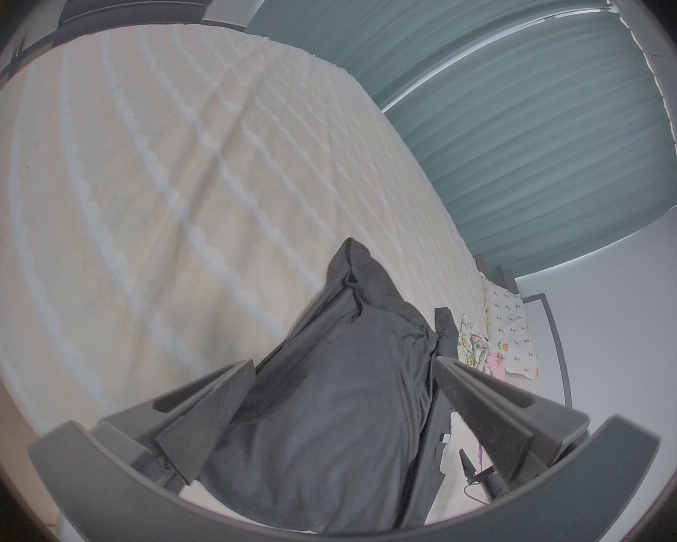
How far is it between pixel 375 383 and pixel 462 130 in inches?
60.51

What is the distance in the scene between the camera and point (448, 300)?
0.565 m

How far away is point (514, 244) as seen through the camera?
129.3cm

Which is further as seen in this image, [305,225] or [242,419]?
[305,225]

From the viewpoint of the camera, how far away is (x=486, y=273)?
1.485m

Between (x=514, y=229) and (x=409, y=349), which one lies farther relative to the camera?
(x=514, y=229)

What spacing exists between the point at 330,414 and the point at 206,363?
0.459 feet

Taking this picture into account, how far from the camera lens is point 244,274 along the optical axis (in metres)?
0.182

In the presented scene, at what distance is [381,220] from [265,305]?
30.9cm

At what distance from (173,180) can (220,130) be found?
10.4 cm

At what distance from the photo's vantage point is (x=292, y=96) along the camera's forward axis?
337 millimetres

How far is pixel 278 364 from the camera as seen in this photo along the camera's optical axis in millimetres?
172

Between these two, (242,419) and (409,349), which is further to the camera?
(409,349)

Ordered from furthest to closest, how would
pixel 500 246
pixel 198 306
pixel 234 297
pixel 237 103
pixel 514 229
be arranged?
pixel 500 246
pixel 514 229
pixel 237 103
pixel 234 297
pixel 198 306

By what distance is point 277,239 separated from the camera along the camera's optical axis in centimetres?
22.0

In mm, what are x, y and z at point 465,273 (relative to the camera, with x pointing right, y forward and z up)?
(642, 888, -16)

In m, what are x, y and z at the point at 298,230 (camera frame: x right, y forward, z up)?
(-0.051, 0.246, 0.052)

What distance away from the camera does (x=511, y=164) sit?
0.956m

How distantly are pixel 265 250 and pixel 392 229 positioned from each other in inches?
12.33

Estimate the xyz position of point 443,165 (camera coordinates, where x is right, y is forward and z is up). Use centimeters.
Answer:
(76.1, 120.0, 76.2)

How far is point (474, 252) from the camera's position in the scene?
1.519 m

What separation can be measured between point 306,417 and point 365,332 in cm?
13.3

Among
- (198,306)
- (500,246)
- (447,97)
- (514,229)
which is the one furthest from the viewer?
(500,246)
